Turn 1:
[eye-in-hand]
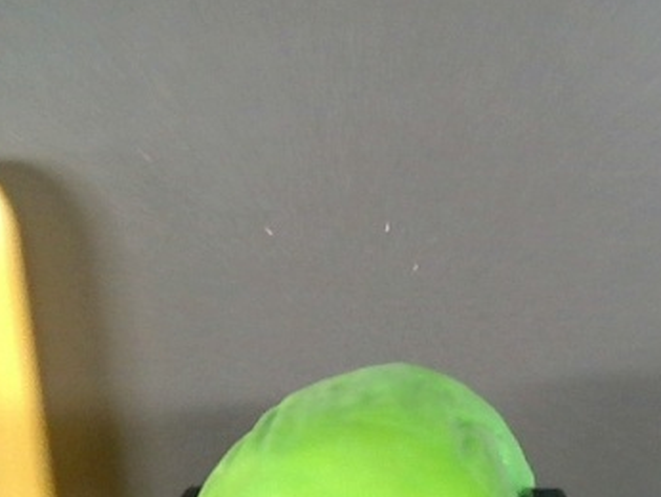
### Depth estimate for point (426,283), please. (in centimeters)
27.1cm

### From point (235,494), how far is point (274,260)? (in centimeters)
15.5cm

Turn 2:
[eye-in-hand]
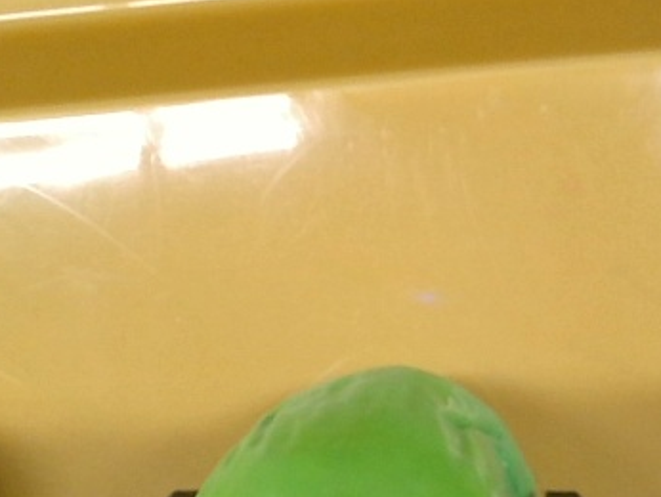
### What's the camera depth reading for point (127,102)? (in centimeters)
19.7cm

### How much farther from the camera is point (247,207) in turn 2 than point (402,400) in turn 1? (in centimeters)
4.6cm

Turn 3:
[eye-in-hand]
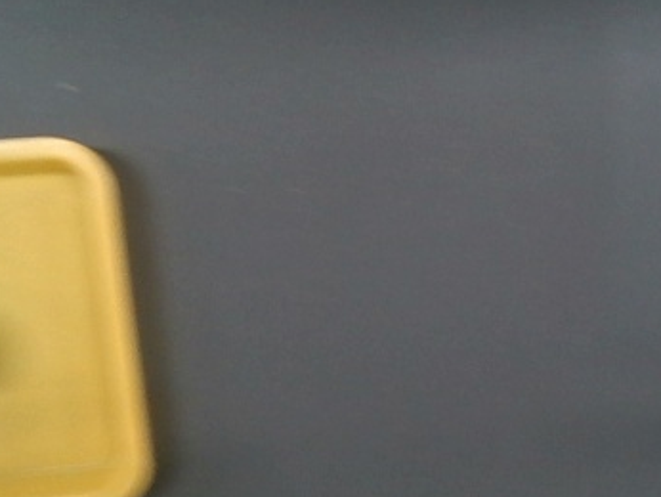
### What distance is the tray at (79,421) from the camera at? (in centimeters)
56.3cm

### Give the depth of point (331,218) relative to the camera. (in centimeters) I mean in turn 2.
18.7cm

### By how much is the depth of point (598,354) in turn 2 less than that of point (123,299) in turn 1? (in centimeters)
11.2cm

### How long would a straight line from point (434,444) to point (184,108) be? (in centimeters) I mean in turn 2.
11.3cm

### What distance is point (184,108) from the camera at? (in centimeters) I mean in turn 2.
19.4cm

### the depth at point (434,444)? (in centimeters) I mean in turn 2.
12.3cm

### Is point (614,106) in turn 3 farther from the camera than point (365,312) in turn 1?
Yep

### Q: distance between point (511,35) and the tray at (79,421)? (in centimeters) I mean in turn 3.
42.7cm

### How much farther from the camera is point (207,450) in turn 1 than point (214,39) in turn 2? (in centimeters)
10.8cm

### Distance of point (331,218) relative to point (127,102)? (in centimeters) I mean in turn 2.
6.1cm

